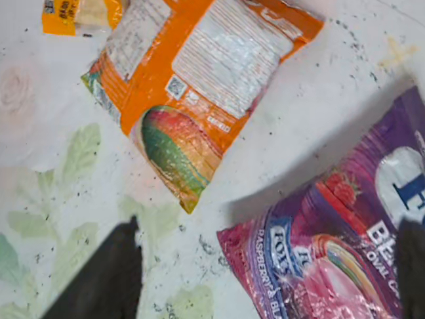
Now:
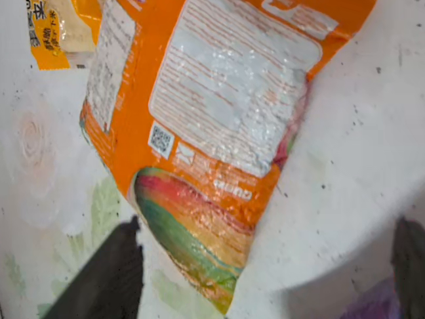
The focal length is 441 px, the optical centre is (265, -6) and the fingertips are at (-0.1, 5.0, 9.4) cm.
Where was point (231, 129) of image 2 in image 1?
[226, 85]
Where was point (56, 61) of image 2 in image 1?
[64, 28]
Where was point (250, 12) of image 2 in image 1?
[254, 16]
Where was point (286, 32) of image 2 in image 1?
[274, 31]
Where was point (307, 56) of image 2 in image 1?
[284, 47]
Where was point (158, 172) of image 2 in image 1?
[168, 109]
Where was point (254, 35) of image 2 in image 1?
[255, 29]
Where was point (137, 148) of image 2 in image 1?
[154, 92]
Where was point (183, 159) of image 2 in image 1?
[189, 101]
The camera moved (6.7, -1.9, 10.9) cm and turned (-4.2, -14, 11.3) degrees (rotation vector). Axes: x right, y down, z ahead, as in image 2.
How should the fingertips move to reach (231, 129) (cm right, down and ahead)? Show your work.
Match in image 1: (226, 85)
Lens distortion: small
Without the rotation = (226, 85) rotated by (4.2, 14, -11.3) degrees = (349, 48)
Shift in x = 349 - 231 = 118 px
Pixels from centre = 349 - 265 = 84 px
Depth = (focal length × move right - pixels from centre × move ahead) / shift = (441 × 6.7 - 84 × 10.9) / 118 = (2954.7 - 915.6) / 118 = 2039.1 / 118 = 17.3 cm
Right of the camera ≈ -1.3 cm
Down from the camera ≈ 4.9 cm
From the fingertips = (right, down, depth) - fingertips = (-1.3, 4.9, 17.3) - (-0.1, 5.0, 9.4) = (-1.2, -0.1, 7.9) cm
Between the fingers? no
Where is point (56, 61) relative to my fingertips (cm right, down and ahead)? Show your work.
Match in image 1: (64, 28)
Lens distortion: small
Without the rotation = (64, 28) rotated by (4.2, 14, -11.3) degrees = (190, 20)
Shift in x = 190 - 56 = 134 px
Pixels from centre = 190 - 265 = -75 px
Depth = (focal length × move right - pixels from centre × move ahead) / shift = (441 × 6.7 - (-75) × 10.9) / 134 = (2954.7 - (-817.5)) / 134 = 3772.2 / 134 = 28.2 cm
Right of the camera ≈ -13.3 cm
Down from the camera ≈ 3.9 cm
From the fingertips = (right, down, depth) - fingertips = (-13.3, 3.9, 28.2) - (-0.1, 5.0, 9.4) = (-13.2, -1.1, 18.8) cm
Between the fingers? no
